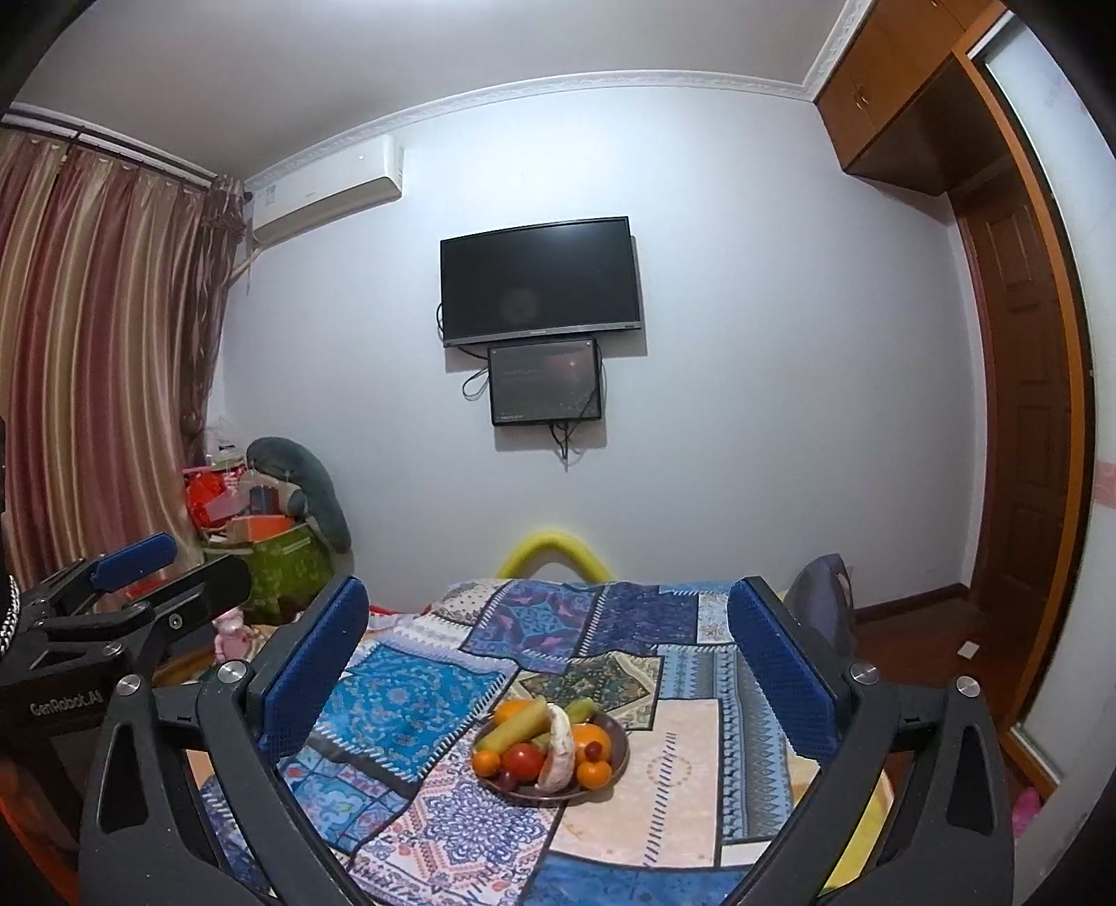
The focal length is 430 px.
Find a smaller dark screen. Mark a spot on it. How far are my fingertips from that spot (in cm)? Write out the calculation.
Where the fingertips would meet: pixel (548, 581), depth ≈ 12.9 cm
Smaller dark screen: pixel (543, 384), depth ≈ 149.7 cm
Forward = object depth − fingertip depth = 149.7 − 12.9 = 136.8 cm
Right of the fingertips ≈ -0.6 cm
Down from the fingertips ≈ -30.8 cm
Total distance = √(forward² + right² + down²) = √(136.8² + (-0.6)² + (-30.8)²) = 140.2 cm
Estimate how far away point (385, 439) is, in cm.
169.3
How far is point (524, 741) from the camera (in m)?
0.439
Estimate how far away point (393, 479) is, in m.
1.705
